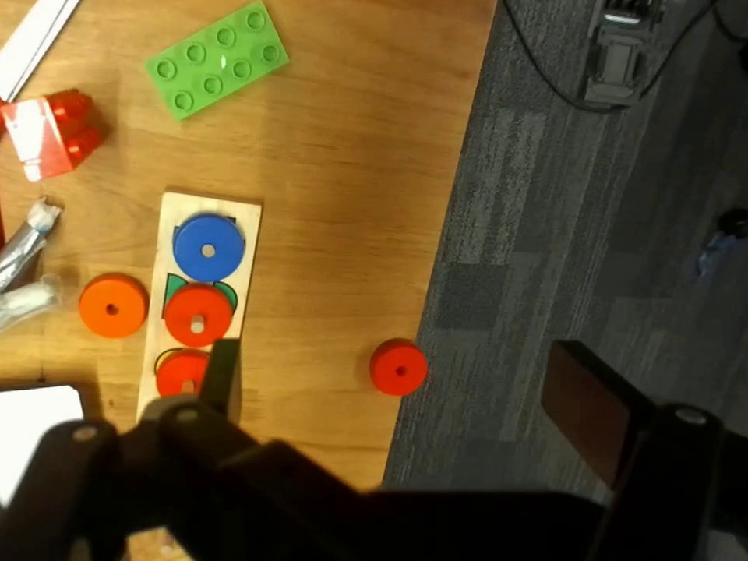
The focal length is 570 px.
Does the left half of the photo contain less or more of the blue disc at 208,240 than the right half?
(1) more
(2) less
1
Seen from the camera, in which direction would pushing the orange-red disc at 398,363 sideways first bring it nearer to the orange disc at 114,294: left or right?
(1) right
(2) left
2
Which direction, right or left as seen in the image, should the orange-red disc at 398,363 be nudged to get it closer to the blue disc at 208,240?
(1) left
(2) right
1
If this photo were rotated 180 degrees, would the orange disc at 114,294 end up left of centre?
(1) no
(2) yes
1
